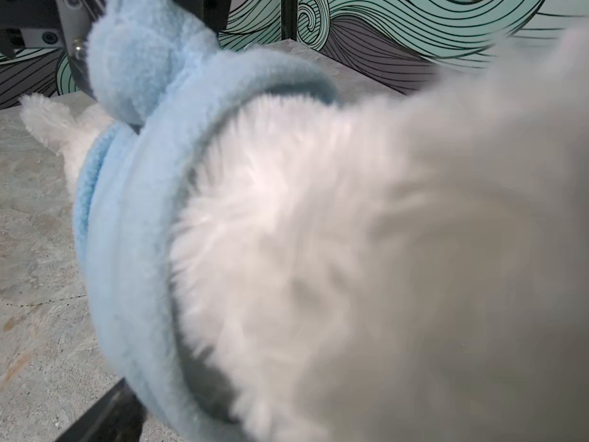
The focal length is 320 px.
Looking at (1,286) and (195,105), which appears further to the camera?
(1,286)

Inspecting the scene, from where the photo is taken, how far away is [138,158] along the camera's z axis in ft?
0.20

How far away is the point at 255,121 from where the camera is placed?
6.1 centimetres

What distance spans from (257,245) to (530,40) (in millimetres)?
561

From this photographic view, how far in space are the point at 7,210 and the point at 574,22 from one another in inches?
28.39

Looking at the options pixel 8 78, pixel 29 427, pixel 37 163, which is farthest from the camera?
pixel 8 78

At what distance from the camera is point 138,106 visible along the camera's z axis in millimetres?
80

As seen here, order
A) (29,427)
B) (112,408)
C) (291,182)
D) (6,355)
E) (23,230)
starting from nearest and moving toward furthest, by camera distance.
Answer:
1. (291,182)
2. (112,408)
3. (29,427)
4. (6,355)
5. (23,230)

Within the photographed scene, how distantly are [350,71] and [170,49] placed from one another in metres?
0.63

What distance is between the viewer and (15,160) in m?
0.43

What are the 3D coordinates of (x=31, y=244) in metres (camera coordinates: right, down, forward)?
(-0.278, 0.023, 0.332)

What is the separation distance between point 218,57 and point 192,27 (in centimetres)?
1.7

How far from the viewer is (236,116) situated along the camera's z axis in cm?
6.1

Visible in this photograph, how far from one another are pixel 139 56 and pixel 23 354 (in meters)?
0.29

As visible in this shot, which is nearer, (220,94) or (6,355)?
(220,94)

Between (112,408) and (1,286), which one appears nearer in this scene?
(112,408)

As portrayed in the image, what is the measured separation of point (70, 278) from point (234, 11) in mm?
644

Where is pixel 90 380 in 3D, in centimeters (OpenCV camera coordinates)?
(-15.7, 11.4, 24.6)

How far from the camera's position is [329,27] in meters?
0.71

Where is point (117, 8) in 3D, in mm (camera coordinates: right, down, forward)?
(-46, -52, 81)

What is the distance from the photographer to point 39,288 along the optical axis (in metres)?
0.30

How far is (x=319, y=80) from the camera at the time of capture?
0.07 metres

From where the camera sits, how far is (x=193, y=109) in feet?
0.20
